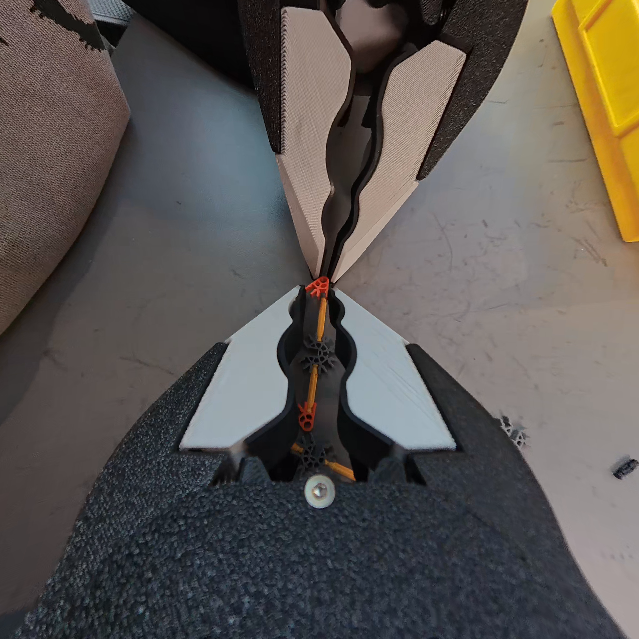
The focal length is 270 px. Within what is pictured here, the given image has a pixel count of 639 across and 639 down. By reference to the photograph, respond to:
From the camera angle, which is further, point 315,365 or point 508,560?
point 315,365

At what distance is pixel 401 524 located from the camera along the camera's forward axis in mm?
47

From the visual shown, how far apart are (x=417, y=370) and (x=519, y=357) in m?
0.112

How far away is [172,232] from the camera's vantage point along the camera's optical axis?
0.157m

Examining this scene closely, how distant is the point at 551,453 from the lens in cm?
14.8

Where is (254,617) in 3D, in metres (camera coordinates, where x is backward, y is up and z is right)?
(-0.038, -0.042, -0.009)

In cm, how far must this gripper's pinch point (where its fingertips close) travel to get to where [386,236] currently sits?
5.6

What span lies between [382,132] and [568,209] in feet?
0.511

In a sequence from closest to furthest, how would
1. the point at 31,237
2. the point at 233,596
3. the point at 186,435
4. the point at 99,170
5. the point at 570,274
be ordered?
the point at 233,596
the point at 186,435
the point at 31,237
the point at 99,170
the point at 570,274

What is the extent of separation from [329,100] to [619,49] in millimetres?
184

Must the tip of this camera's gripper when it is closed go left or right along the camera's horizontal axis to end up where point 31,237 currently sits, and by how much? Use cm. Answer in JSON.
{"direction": "left", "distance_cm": 13.2}

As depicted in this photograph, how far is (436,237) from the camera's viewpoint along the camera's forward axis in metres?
0.167

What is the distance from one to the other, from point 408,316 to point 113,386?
0.165m

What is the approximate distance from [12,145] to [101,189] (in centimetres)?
4.6

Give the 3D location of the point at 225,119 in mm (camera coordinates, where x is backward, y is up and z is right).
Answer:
(-172, 128, -60)

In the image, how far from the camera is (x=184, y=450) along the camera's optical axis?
63 millimetres

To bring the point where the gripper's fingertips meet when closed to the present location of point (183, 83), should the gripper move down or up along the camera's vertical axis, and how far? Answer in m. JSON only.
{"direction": "up", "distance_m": 0.139}

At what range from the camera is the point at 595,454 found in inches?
5.87

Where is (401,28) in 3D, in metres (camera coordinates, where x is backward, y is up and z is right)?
(-0.101, 0.109, 0.031)

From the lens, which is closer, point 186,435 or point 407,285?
point 186,435

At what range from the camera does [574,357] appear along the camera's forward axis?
158 millimetres

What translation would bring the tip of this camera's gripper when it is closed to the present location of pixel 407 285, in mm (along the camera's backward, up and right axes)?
(-8, 6, 53)

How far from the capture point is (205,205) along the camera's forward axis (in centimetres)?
16.1

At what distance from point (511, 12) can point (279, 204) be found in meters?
0.120

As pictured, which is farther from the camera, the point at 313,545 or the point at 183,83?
the point at 183,83

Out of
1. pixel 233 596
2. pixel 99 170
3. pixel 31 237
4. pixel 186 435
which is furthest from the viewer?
pixel 99 170

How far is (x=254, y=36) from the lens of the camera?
0.088 metres
